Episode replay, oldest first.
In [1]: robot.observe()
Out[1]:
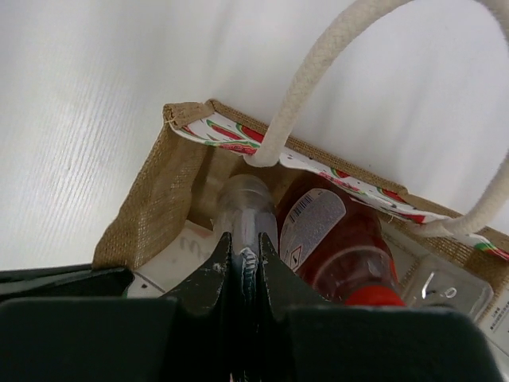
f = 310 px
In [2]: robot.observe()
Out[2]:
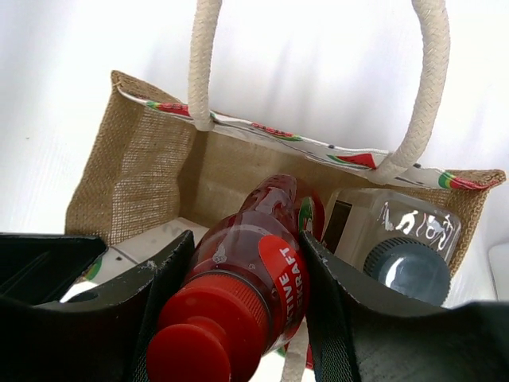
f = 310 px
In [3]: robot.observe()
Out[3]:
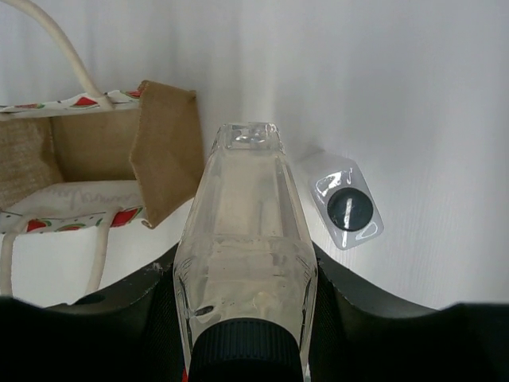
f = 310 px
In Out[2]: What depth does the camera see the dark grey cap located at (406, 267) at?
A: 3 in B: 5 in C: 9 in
B
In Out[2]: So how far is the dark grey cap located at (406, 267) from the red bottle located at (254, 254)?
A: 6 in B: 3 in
B
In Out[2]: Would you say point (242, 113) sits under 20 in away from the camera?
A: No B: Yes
B
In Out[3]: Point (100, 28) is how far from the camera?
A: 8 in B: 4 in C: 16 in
C
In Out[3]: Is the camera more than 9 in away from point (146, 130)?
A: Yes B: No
A
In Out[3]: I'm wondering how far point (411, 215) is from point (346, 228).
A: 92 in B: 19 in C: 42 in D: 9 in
D
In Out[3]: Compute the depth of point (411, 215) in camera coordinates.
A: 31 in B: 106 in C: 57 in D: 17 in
D
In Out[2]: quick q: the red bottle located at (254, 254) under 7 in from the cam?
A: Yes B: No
A
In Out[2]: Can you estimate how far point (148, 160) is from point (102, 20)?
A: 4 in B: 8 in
B
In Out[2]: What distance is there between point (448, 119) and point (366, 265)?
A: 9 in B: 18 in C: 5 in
A
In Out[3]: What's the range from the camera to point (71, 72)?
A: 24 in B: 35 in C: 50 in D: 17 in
D
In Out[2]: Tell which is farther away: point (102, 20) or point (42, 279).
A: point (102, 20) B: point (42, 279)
A
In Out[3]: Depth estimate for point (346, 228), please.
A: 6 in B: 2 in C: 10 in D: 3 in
C
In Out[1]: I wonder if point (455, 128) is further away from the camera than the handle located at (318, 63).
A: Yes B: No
A
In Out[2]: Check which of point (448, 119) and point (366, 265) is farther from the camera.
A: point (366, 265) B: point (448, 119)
B
